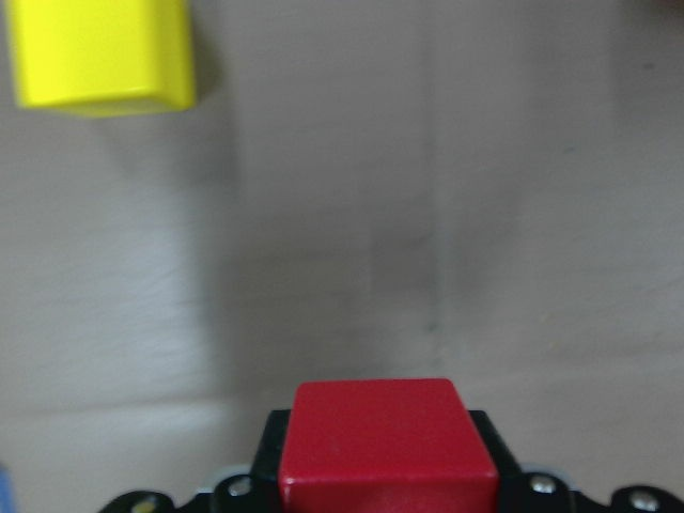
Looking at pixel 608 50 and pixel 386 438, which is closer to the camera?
pixel 386 438

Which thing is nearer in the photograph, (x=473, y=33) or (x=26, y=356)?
(x=473, y=33)

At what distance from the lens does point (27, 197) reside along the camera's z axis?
23.6 centimetres

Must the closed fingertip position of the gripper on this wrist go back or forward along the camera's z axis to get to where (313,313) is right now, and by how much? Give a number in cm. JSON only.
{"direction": "forward", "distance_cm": 8.4}

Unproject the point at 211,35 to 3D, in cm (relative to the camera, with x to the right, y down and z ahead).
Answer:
(-6.0, -10.0, 22.2)

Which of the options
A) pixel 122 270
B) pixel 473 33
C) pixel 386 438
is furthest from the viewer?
pixel 122 270

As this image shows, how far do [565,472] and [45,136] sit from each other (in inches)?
12.08

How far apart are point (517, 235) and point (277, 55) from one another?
0.457ft

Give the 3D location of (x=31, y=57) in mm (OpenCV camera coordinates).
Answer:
(-113, -72, 177)

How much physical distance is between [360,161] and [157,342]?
0.441ft

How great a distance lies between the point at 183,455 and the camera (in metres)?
0.259

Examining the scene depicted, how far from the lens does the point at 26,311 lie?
24.6 cm

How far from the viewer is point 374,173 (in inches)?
9.12

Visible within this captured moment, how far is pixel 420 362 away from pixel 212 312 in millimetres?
106

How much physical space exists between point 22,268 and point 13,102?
7.9 centimetres

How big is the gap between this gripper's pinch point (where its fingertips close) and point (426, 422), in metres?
0.041

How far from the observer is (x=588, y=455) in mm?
256

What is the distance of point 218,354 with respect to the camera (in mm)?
248

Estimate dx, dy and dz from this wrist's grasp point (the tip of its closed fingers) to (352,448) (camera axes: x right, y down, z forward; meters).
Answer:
(-0.011, -0.013, -0.045)

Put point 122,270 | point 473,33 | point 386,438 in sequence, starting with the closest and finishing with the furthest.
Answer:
point 386,438 → point 473,33 → point 122,270

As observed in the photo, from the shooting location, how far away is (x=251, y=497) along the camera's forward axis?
0.351 feet

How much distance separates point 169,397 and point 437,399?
0.550 feet

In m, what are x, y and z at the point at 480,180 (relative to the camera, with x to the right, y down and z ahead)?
(0.063, -0.037, 0.232)

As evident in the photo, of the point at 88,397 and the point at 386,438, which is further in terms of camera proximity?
the point at 88,397

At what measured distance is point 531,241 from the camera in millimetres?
236

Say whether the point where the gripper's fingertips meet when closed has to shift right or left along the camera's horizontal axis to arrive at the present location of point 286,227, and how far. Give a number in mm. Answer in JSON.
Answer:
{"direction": "left", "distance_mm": 40}

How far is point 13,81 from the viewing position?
0.227 m
